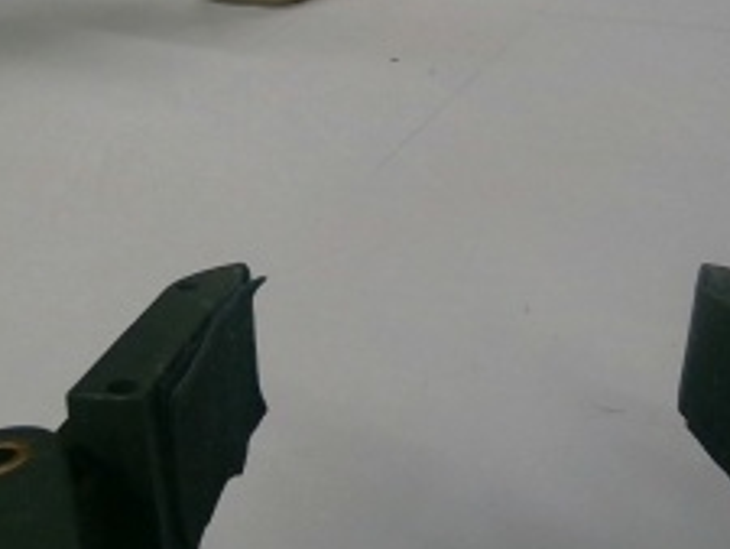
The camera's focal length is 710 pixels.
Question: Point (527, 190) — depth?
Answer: It's about 8.6 inches away.

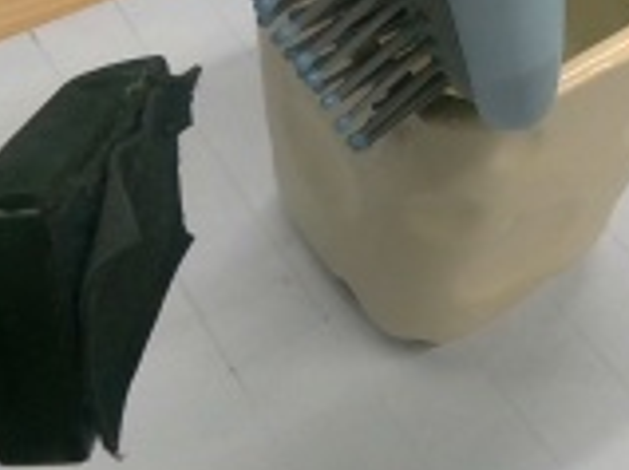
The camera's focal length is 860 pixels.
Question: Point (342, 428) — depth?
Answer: It's about 9.3 inches away.

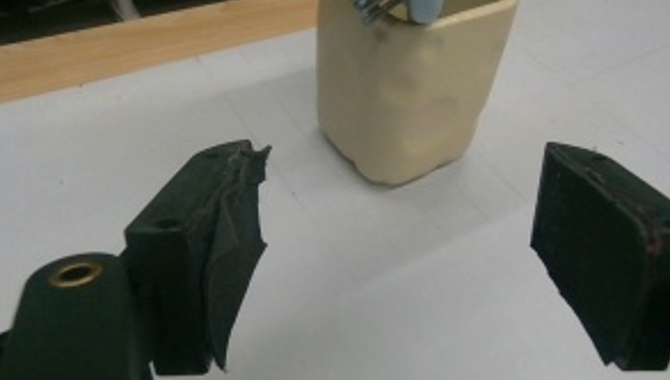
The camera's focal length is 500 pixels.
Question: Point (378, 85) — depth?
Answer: It's about 9.5 inches away.

